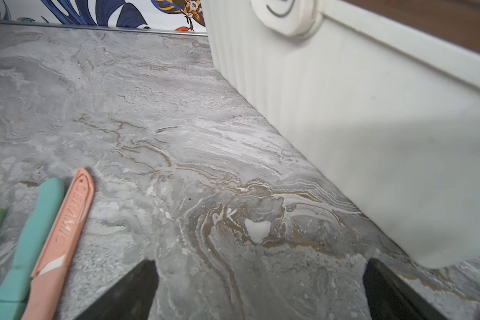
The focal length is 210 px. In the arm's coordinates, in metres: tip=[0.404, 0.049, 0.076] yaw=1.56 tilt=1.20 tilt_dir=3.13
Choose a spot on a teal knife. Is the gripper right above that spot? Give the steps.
Teal knife: at (52, 189)
Spot straight below the gripper: (260, 301)
Offset right in the picture: about -0.180 m
Offset up in the picture: about 0.071 m
Picture right, in the arm's axes = (cos(yaw), sin(yaw)) = (cos(1.56), sin(1.56)) = (0.011, 1.000)
Picture up, in the arm's axes = (-sin(yaw), cos(yaw)) = (-1.000, 0.011)
Move = offset right * picture right + offset up * picture up = -0.180 * (0.011, 1.000) + 0.071 * (-1.000, 0.011) = (-0.073, -0.179) m
Goal = tip + move = (0.404, 0.049) + (-0.073, -0.179) = (0.331, -0.130) m
Length of the move = sqrt((-0.073)^2 + (-0.179)^2) = 0.193 m
Lined up (within 0.02 m)? 0.193 >= 0.02, so no
